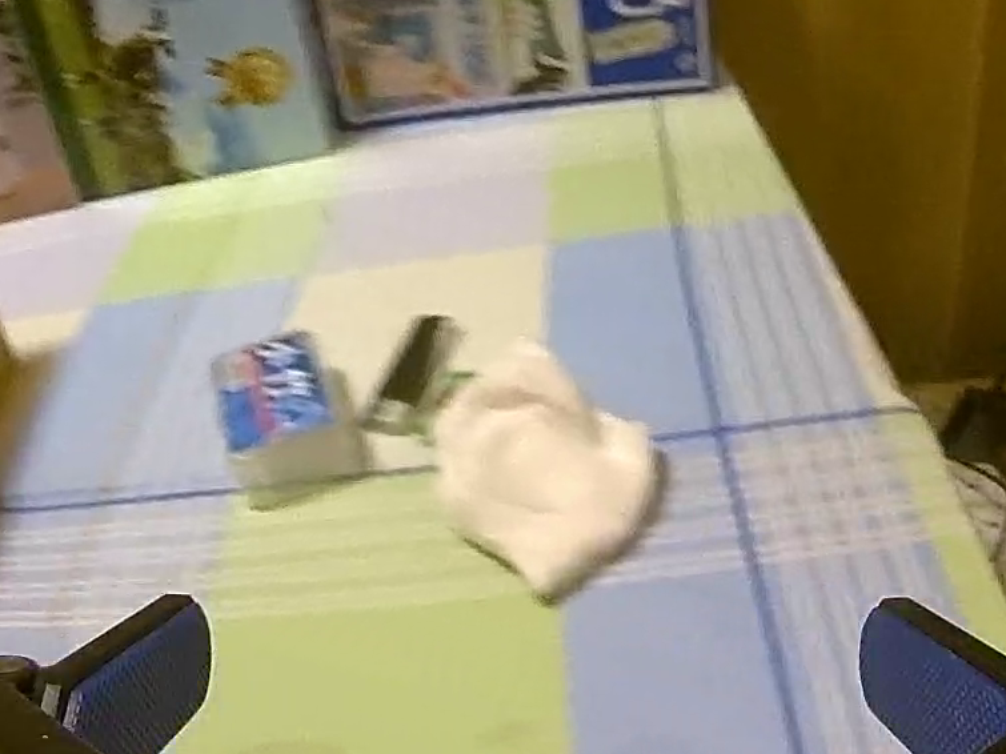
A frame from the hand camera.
From this photo, how wide is the white tissue at (549, 481)? Tell me briefly.
Answer: I'd say 0.093 m.
How far into the scene is the white tissue at (549, 481), counting from the camera? Tell me briefly.
Answer: 0.395 m from the camera.
